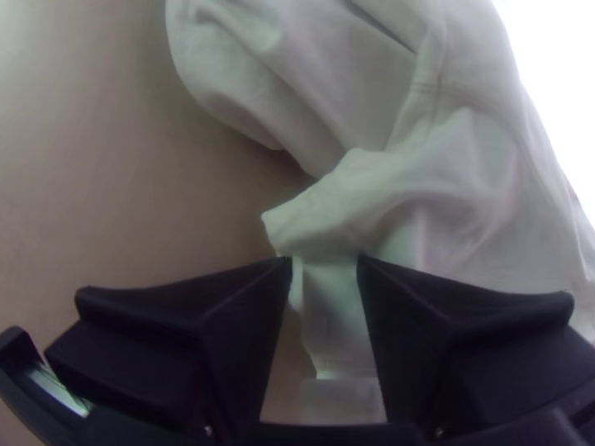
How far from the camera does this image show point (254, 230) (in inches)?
5.17

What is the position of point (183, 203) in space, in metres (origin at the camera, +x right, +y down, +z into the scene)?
(-0.053, -0.008, 0.124)

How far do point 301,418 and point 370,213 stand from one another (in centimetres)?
10.6

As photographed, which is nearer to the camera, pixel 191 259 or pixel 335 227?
pixel 335 227

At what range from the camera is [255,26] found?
91mm

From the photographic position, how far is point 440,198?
83mm

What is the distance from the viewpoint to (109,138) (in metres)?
0.116

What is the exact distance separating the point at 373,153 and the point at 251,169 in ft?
0.211

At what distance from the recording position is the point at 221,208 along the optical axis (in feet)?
0.422

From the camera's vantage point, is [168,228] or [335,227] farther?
[168,228]

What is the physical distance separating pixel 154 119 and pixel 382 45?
114mm

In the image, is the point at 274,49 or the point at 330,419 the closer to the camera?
the point at 274,49

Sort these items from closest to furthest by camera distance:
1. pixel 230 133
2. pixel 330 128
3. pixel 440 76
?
pixel 440 76 < pixel 330 128 < pixel 230 133

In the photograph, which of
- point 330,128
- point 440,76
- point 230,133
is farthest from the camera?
point 230,133

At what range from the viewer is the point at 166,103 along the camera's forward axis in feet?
0.423

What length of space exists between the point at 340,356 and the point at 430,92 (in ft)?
0.361

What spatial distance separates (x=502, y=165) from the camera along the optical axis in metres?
0.081

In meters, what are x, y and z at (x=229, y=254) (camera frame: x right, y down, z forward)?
(-0.031, 0.015, 0.126)

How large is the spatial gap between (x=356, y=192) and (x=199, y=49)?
93mm

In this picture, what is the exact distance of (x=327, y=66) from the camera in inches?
3.75

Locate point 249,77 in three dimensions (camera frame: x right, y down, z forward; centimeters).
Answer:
(-2.0, -5.8, 10.2)

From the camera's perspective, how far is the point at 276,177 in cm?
13.9

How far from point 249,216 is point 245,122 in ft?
0.141
